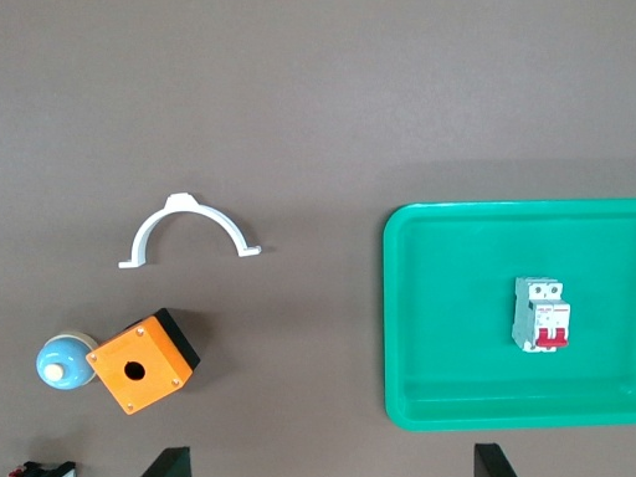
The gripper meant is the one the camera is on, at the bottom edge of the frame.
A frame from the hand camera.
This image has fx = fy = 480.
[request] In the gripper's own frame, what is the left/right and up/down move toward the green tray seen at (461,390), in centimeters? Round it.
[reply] right by 13cm and down by 12cm
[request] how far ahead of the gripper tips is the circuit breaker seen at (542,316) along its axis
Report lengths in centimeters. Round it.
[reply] 32cm
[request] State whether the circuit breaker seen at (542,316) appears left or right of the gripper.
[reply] right
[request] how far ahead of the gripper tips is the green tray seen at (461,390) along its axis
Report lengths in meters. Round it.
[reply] 0.40m
